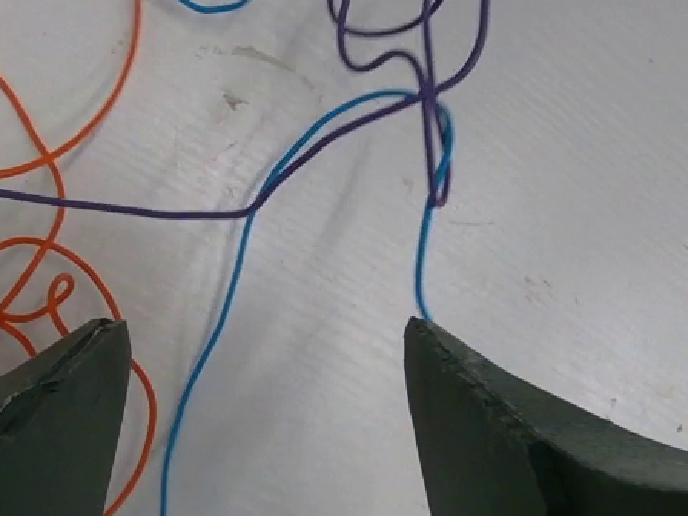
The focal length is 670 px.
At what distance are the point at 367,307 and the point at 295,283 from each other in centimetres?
2.5

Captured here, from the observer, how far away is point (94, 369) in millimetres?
117

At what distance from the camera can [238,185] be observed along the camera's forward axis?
19.8 cm

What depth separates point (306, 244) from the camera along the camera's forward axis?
20.4cm

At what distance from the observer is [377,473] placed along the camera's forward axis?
0.21 metres

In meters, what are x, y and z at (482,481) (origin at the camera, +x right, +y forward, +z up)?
(0.020, 0.098, -0.032)

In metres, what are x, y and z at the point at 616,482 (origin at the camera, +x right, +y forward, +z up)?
(0.025, 0.064, -0.021)

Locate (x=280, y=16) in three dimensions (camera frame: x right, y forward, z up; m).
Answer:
(-0.020, 0.202, 0.074)

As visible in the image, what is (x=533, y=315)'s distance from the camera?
0.753 feet

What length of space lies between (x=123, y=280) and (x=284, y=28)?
90 millimetres

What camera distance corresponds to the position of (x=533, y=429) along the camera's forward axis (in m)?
0.09

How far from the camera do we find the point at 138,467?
0.19 meters

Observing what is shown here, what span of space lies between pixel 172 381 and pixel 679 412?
17.8cm

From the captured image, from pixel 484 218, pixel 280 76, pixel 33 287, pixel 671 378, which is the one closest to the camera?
pixel 33 287

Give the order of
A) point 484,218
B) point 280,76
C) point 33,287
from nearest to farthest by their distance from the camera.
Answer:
point 33,287 → point 280,76 → point 484,218

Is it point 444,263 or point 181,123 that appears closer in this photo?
point 181,123

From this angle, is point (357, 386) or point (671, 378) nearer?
point (357, 386)

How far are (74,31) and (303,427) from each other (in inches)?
5.30

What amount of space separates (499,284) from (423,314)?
29 millimetres

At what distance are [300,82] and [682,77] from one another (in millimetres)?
141

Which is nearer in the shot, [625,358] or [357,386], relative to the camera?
[357,386]

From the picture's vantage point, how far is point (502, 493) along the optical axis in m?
0.09

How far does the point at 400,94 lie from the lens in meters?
0.21
